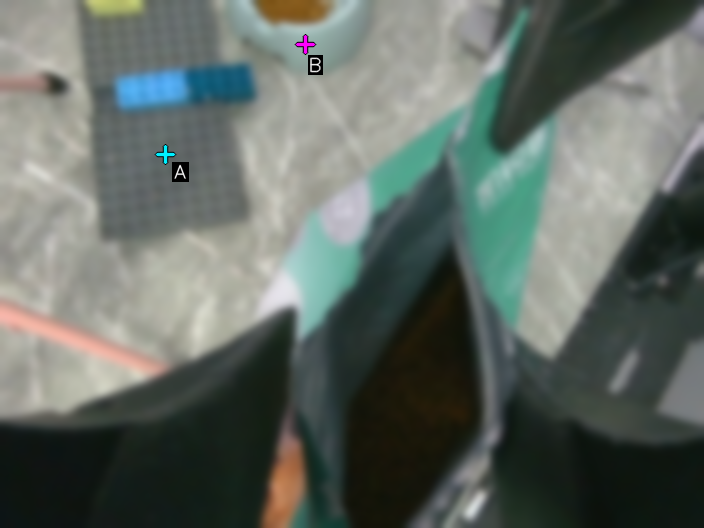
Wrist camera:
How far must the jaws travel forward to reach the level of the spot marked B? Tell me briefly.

408 millimetres along the approach axis.

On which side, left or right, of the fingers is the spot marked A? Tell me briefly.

For the spot marked A, it's left.

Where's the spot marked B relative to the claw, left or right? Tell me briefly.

Pretty sure it's left.

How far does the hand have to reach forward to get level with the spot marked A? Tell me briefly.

Roughly 291 millimetres.

